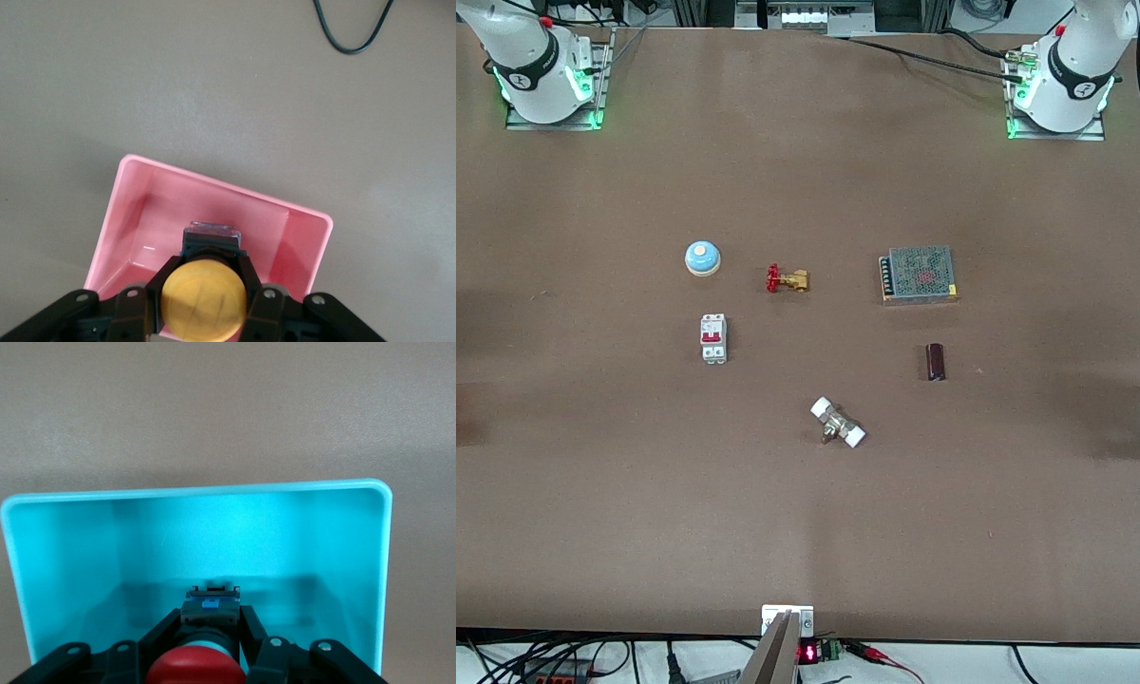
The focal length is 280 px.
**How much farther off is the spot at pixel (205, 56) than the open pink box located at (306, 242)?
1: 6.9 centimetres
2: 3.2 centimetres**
2

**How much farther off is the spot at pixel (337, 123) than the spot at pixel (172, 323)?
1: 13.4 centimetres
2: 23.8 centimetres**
1

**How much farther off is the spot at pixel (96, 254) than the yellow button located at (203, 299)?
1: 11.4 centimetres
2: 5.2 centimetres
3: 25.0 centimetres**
2

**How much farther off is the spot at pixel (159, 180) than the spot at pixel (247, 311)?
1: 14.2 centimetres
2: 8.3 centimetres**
1

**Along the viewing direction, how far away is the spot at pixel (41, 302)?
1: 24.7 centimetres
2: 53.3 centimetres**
1

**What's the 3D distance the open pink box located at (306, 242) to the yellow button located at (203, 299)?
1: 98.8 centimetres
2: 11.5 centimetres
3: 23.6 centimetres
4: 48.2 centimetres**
2

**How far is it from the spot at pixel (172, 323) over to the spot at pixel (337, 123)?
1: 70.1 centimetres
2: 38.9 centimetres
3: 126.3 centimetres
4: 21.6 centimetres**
4

